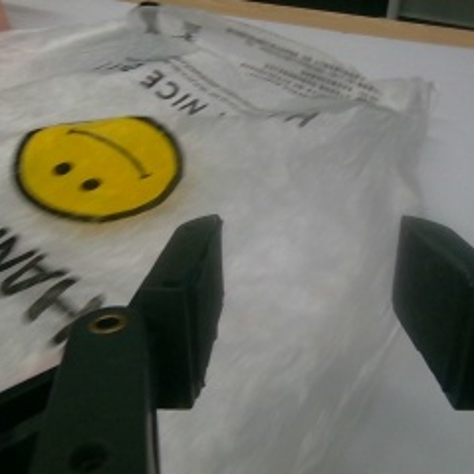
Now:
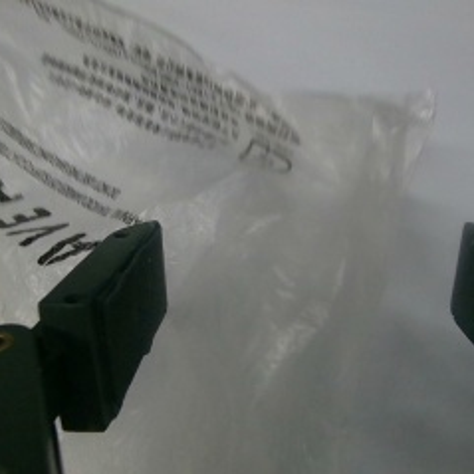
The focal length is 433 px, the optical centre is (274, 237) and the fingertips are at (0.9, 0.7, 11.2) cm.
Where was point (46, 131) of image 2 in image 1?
[247, 93]
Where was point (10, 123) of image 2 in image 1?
[228, 90]
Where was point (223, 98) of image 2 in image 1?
[347, 76]
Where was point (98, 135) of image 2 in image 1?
[272, 97]
